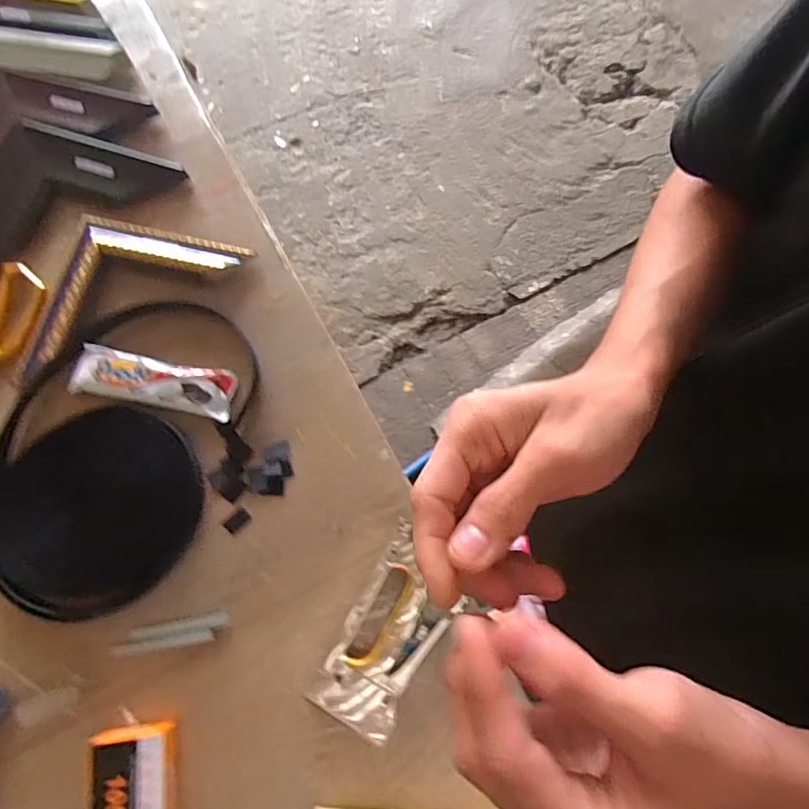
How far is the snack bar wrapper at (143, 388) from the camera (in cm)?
53.6
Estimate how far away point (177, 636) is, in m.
0.482
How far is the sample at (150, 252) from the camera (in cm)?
56.6
